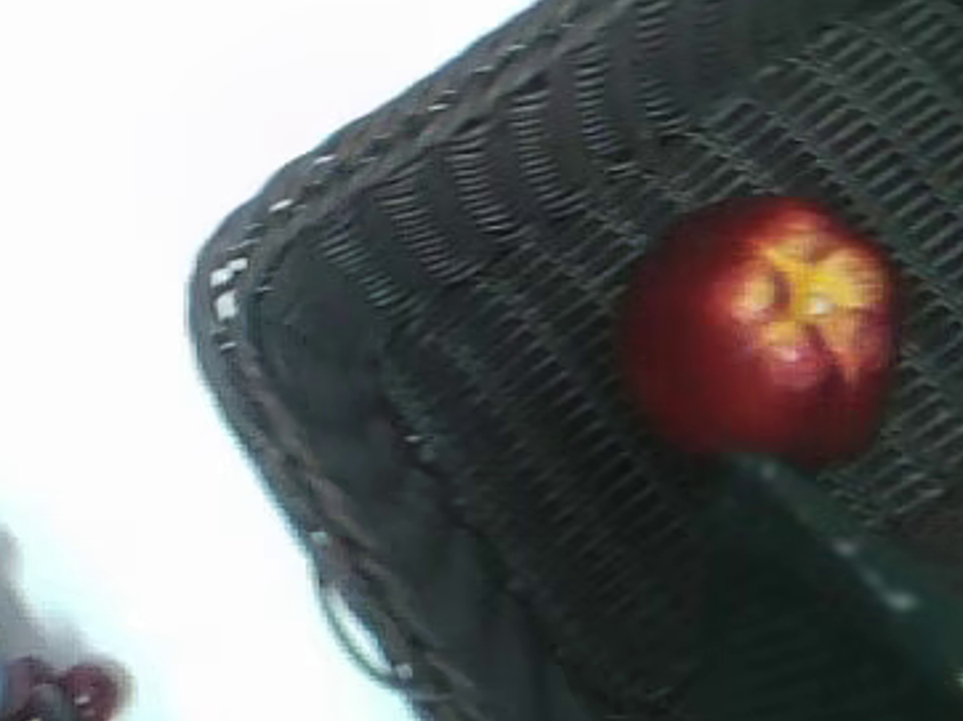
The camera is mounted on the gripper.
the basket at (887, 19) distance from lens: 38.2 cm.
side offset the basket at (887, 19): Right: 16.3 cm.
